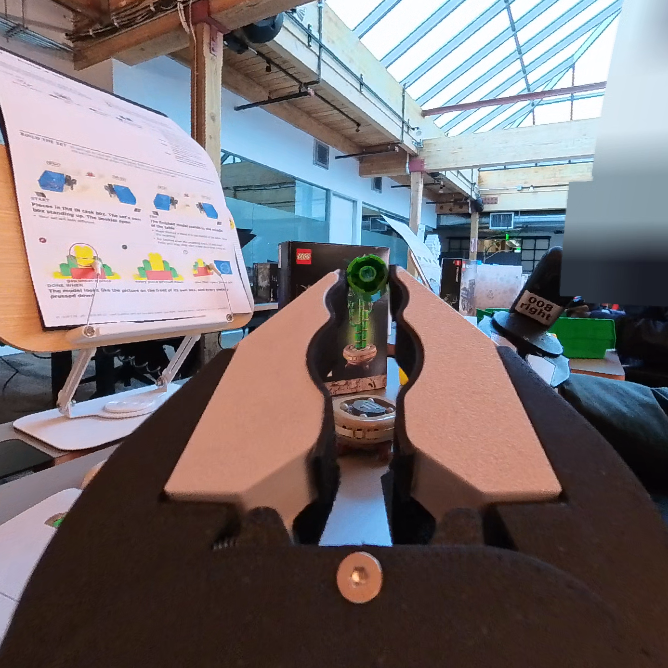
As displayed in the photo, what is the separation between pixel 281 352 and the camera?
9.6 centimetres

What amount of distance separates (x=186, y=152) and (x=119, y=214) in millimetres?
183

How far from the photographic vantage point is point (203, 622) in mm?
51

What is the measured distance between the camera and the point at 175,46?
347.3 centimetres

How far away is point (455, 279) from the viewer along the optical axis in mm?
1460

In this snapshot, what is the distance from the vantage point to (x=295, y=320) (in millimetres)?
106

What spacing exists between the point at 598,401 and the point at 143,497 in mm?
444

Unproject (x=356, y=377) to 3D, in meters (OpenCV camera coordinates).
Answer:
(0.044, 0.072, 0.701)

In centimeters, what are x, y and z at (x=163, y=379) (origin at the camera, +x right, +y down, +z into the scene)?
(-27.3, 6.7, 67.3)

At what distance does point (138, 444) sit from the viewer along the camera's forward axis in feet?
0.256

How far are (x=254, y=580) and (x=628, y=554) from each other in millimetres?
52

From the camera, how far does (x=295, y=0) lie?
2.721 m

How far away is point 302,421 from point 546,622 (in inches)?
1.90

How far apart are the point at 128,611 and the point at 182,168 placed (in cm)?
67.9

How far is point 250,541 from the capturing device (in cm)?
6.1

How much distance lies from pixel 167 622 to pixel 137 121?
72.7cm

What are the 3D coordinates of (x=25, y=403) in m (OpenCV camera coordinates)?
(-1.919, 0.408, 2.700)

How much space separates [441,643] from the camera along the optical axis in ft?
0.152
